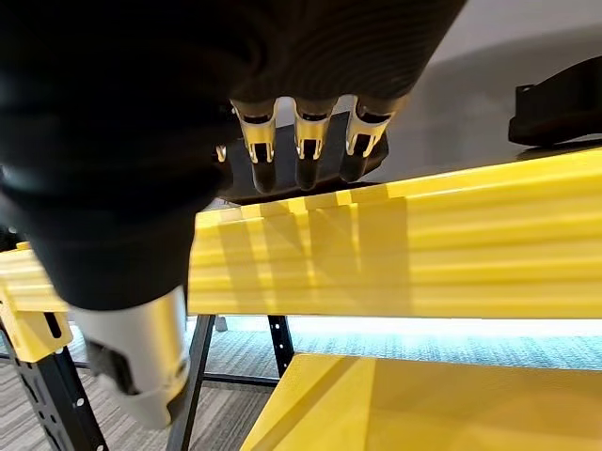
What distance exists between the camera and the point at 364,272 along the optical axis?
0.116 metres

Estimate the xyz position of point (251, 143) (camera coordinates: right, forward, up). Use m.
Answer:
(-0.016, 0.133, 0.044)

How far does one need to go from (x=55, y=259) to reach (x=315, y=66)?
2.66 inches

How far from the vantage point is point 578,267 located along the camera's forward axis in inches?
3.44

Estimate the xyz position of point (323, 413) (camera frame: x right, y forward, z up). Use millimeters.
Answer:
(54, 451, -263)

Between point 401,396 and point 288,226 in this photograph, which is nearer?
point 288,226

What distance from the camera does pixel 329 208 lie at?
116 millimetres

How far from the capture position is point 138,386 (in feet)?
0.242

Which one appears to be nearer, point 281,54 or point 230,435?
point 281,54

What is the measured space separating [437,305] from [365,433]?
383 mm

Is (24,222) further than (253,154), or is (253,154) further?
(253,154)

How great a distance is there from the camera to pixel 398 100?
0.093m

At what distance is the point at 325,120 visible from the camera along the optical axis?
126 mm

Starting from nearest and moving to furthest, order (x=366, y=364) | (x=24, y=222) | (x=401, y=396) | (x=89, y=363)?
(x=24, y=222)
(x=89, y=363)
(x=401, y=396)
(x=366, y=364)

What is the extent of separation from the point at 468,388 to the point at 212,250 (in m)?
0.479

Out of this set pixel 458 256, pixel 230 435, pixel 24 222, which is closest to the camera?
pixel 24 222

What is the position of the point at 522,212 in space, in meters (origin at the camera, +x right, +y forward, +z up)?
(0.072, 0.091, 0.009)

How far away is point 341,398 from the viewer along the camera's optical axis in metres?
0.474

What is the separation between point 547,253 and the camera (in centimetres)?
9.0

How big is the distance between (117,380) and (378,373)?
1.707ft

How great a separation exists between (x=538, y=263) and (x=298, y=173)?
111 millimetres

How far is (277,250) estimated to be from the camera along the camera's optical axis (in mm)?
130

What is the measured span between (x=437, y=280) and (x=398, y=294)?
0.015 m
